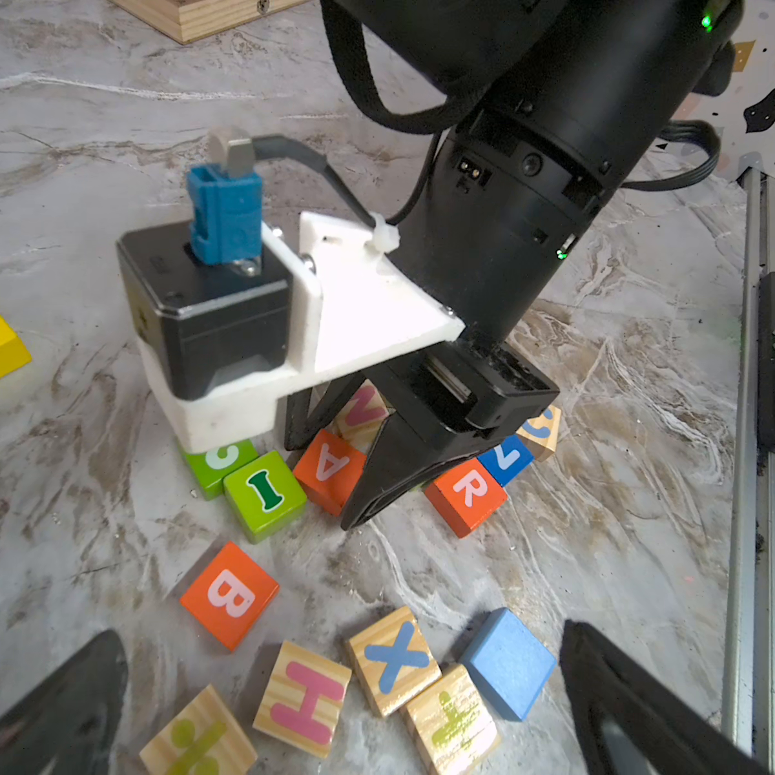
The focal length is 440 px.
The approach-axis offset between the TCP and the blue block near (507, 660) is 2.3 inches.
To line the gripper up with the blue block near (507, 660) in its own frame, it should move 2.7 inches right and 3.5 inches down.
